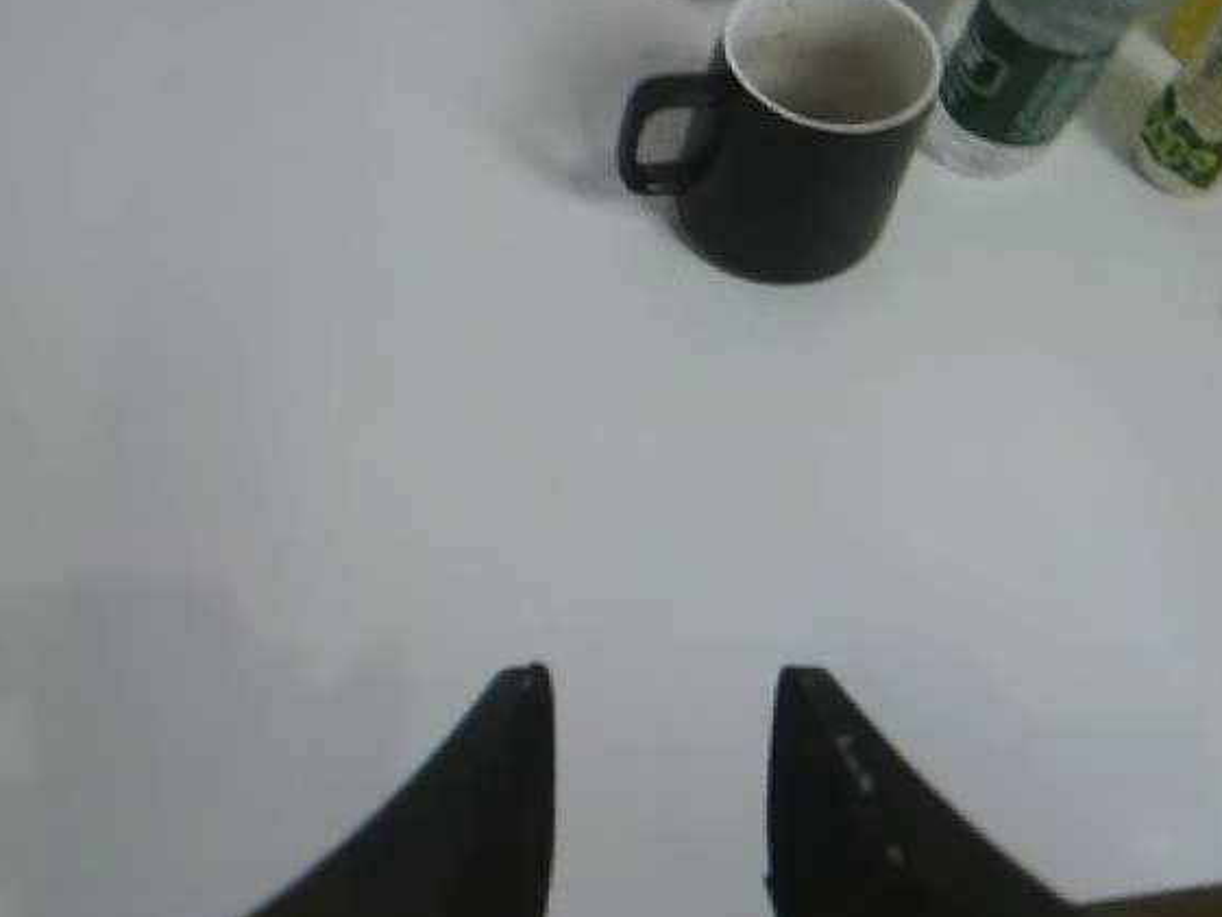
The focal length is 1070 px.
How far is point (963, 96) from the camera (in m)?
0.451
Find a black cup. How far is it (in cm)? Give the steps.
Position in the image: (848, 64)
Opposite edges: (667, 75), (904, 168)
Size in pixels = sqrt((904 - 667)^2 + (168 - 75)^2) = 255 px
Actual size ≈ 9.4 cm
Depth = focal length * actual size / size in pixels = 1070 * 9.4 / 255 = 39.4 cm
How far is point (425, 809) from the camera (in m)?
0.085
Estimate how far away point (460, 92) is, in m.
0.470
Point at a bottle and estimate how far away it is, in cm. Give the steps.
Position in the image: (1042, 35)
Opposite edges: (976, 12), (1089, 91)
Size in pixels = sqrt((1089 - 976)^2 + (91 - 12)^2) = 138 px
Actual size ≈ 5.6 cm
Depth = focal length * actual size / size in pixels = 1070 * 5.6 / 138 = 43.4 cm
